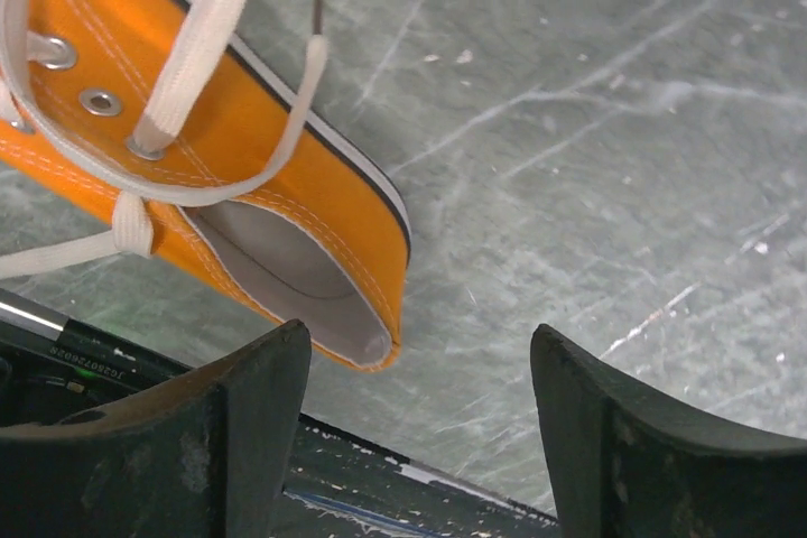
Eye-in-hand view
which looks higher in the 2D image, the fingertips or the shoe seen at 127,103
The shoe seen at 127,103

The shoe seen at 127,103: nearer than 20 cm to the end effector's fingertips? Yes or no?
Yes

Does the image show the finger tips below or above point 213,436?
Above

